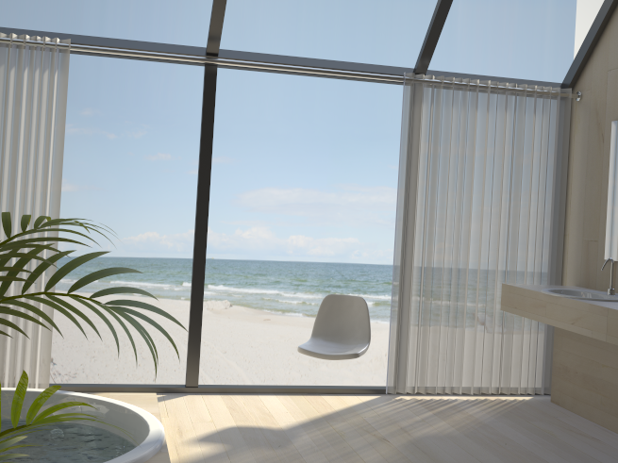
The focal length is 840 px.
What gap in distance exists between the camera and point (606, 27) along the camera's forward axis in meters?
5.35

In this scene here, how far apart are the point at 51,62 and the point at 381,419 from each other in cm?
284

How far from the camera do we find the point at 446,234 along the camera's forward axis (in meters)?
5.50

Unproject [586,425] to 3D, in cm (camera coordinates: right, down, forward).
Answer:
(165, 115, 501)

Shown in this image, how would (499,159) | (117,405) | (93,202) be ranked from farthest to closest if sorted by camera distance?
(93,202), (499,159), (117,405)

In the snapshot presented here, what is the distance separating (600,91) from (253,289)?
10.8 metres

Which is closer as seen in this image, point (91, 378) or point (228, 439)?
point (228, 439)

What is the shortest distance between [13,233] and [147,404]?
1.31 m

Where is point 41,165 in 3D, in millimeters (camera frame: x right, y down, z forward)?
(-1568, -389, 4896)

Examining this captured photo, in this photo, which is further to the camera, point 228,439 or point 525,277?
point 525,277

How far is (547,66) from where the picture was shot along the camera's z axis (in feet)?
50.5

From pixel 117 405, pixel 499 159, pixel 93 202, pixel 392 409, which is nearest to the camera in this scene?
pixel 117 405

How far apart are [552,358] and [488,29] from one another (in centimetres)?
1098

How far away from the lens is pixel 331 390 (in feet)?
17.8

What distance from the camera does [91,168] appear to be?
587 inches

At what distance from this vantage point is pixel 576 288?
545cm

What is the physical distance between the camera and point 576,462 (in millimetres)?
4240

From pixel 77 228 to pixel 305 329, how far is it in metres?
4.54

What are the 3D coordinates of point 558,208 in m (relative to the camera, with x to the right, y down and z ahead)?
(1.69, -0.15, 5.65)

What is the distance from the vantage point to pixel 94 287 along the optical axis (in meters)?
15.0

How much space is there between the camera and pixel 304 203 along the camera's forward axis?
1565cm

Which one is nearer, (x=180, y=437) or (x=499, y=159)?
(x=180, y=437)

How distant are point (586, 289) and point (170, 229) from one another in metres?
10.8
